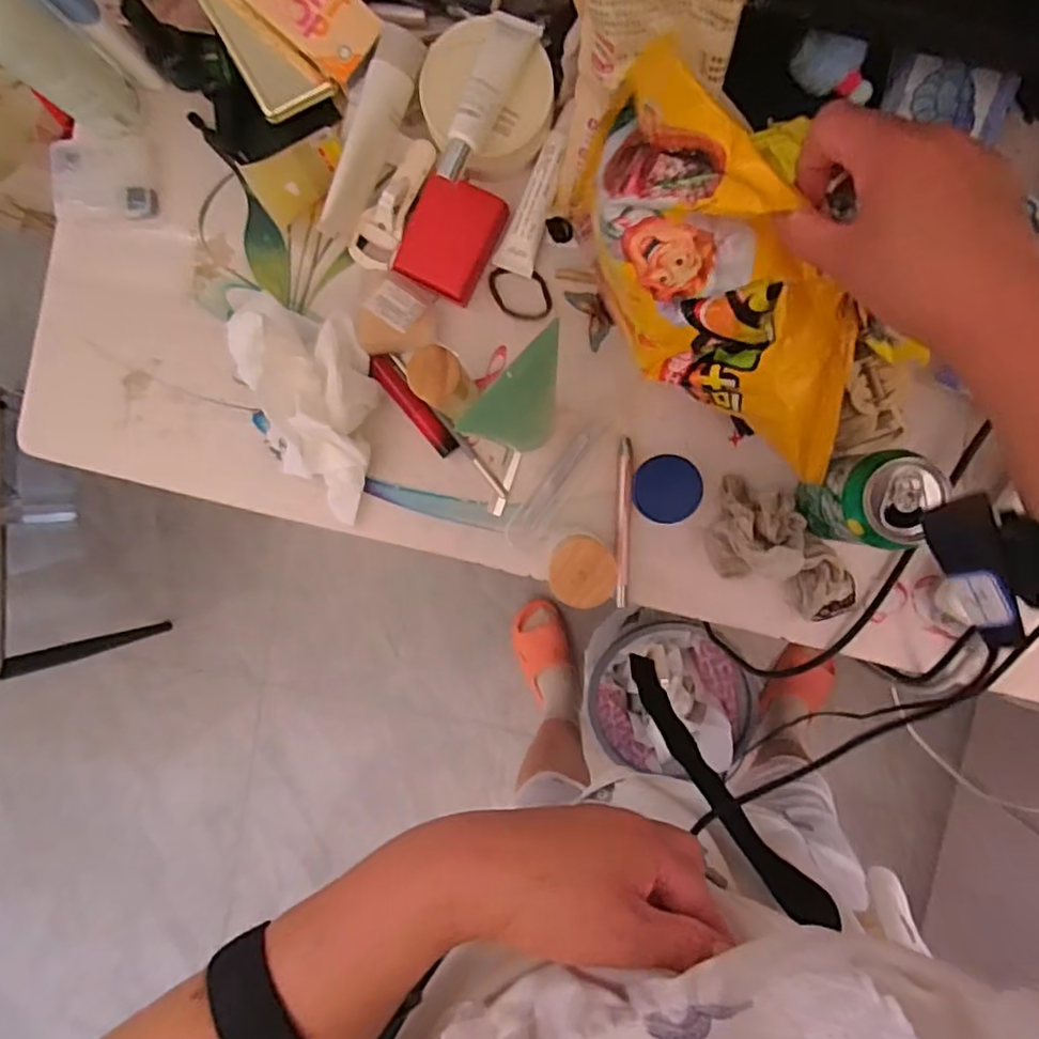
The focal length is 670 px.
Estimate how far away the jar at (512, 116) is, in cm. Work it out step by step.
Edges: (496, 12), (495, 180)
True size parallel to the image plane ≈ 12.5 cm
Size in the image = √((496 − 495)² + (180 − 12)²) = 168 px
Depth = focal length × true size / size in the image = 670 × 12.5 / 168 = 49.9 cm
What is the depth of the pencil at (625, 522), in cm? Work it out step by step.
Edges: (626, 436), (619, 608)
True size parallel to the image plane ≈ 13.8 cm
Size in the image = √((626 − 619)² + (608 − 436)²) = 172 px
Depth = focal length × true size / size in the image = 670 × 13.8 / 172 = 53.8 cm
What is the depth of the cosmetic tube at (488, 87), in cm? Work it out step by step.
Edges: (520, 19), (452, 181)
True size parallel to the image plane ≈ 12.5 cm
Size in the image = √((520 − 452)² + (181 − 19)²) = 176 px
Depth = focal length × true size / size in the image = 670 × 12.5 / 176 = 47.6 cm
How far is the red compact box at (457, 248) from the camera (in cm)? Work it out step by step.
Edges: (474, 185), (425, 288)
True size parallel to the image plane ≈ 8.9 cm
Size in the image = √((474 − 425)² + (288 − 185)²) = 114 px
Depth = focal length × true size / size in the image = 670 × 8.9 / 114 = 52.3 cm
